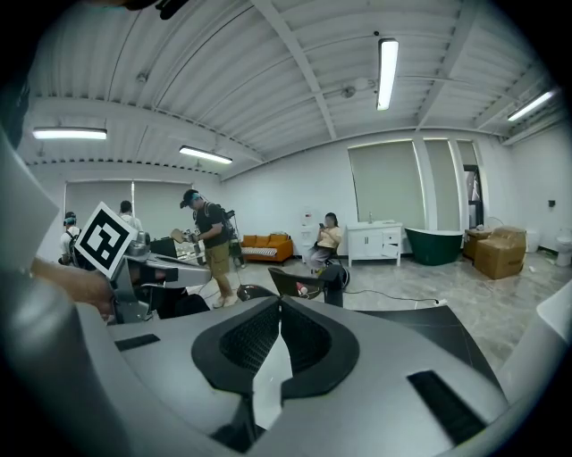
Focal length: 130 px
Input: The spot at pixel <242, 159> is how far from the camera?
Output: 329 centimetres
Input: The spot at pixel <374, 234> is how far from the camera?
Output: 215 centimetres
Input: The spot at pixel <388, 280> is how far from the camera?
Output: 167 centimetres
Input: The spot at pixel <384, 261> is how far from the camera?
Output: 224 centimetres
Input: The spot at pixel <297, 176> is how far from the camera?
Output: 307 centimetres
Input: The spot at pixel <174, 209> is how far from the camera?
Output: 303 centimetres
